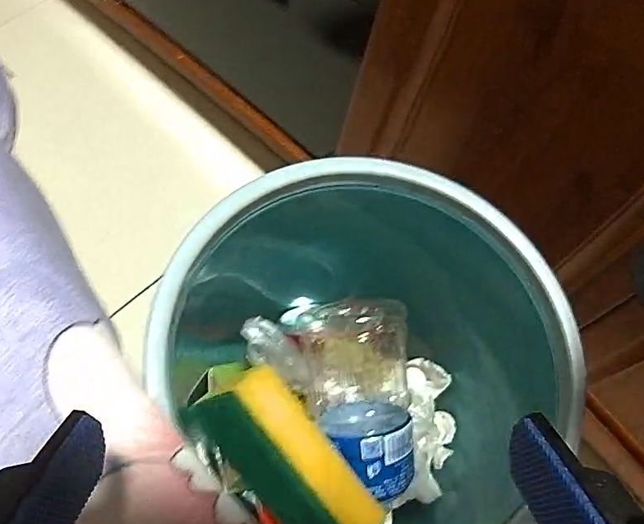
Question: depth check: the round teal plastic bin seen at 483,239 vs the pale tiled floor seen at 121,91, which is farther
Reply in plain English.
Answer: The pale tiled floor.

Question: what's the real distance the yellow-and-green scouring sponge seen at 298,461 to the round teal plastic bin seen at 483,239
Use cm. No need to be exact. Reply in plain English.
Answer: I'd say 17 centimeters.

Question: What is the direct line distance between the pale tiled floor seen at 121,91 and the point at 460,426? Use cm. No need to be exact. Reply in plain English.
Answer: My estimate is 81 centimeters.

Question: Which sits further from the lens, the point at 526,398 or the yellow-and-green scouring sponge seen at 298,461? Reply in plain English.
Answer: The point at 526,398, it's more distant.

